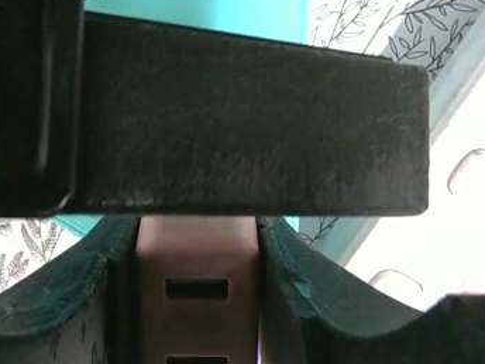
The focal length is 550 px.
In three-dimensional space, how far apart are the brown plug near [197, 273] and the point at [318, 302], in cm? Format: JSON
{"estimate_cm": 3.6}
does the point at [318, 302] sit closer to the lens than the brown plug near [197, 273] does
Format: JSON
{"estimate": true}
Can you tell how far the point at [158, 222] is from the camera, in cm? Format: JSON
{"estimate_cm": 11.7}
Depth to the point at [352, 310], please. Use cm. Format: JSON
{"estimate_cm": 7.6}
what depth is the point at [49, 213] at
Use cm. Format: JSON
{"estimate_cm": 5.1}
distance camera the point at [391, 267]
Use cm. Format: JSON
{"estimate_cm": 16.4}
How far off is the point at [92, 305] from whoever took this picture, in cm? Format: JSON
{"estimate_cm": 8.4}
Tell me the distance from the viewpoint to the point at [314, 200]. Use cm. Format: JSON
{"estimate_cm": 7.2}
